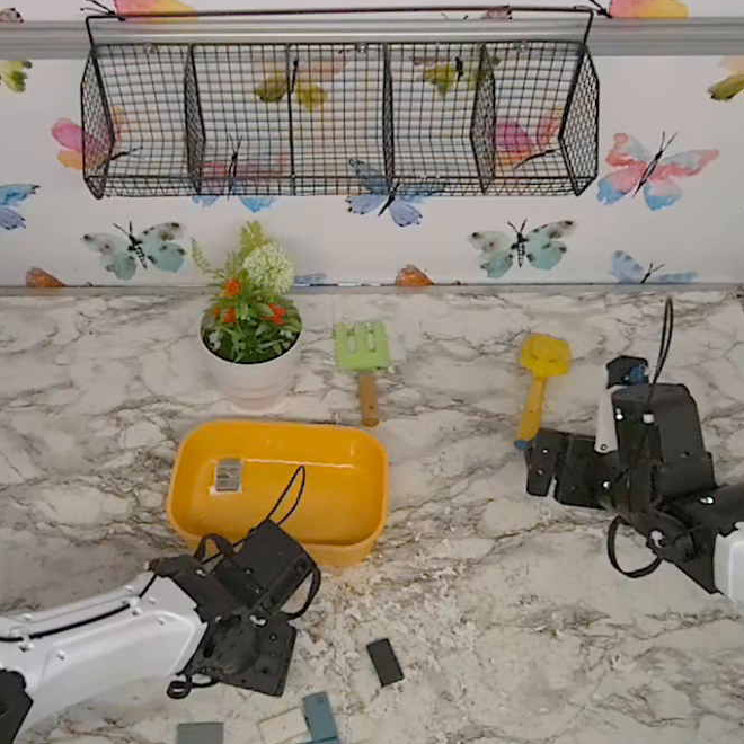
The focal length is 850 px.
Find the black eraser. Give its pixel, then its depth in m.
(380, 651), 0.893 m
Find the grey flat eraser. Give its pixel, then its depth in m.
(186, 734), 0.843 m
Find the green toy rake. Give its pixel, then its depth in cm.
(366, 351), 116.5 cm
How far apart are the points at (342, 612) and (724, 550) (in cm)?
43.8
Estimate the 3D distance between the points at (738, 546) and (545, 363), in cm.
53.8
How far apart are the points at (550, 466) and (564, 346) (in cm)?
39.1
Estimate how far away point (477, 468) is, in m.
1.049
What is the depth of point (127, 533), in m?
0.990
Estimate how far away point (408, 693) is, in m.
0.875
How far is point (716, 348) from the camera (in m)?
1.172
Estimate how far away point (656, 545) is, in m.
0.658
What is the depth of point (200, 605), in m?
0.624
